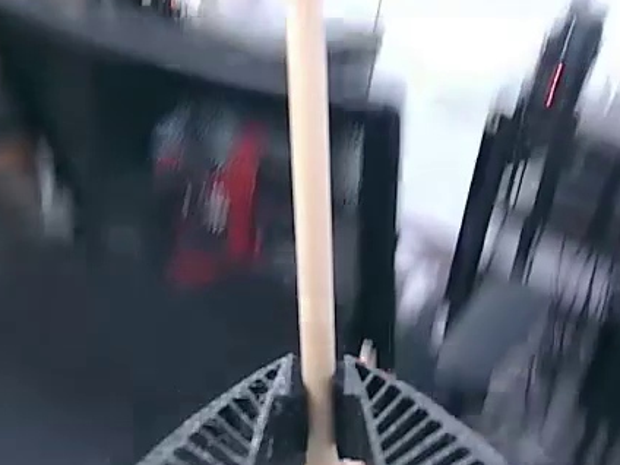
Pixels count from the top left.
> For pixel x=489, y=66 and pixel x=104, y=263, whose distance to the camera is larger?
pixel x=489, y=66
